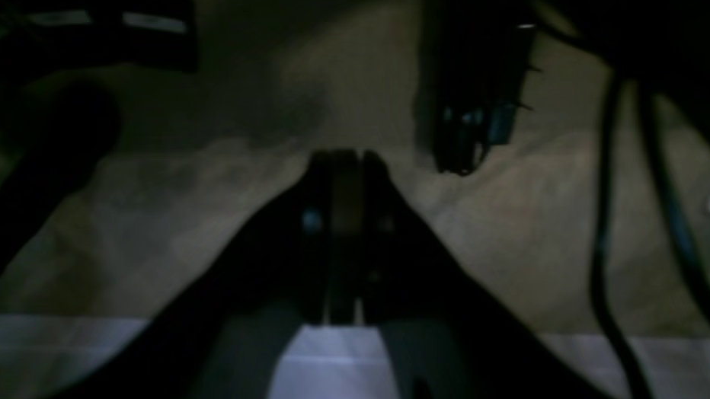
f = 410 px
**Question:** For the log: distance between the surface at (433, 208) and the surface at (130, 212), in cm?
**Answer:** 57.8 centimeters

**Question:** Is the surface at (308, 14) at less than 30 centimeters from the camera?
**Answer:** No

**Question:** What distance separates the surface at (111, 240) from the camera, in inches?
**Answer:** 33.1 inches

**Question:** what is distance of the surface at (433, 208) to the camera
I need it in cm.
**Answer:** 74.2 centimeters

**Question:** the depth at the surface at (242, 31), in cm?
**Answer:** 56.5 centimeters

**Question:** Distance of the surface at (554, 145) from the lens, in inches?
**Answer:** 25.6 inches

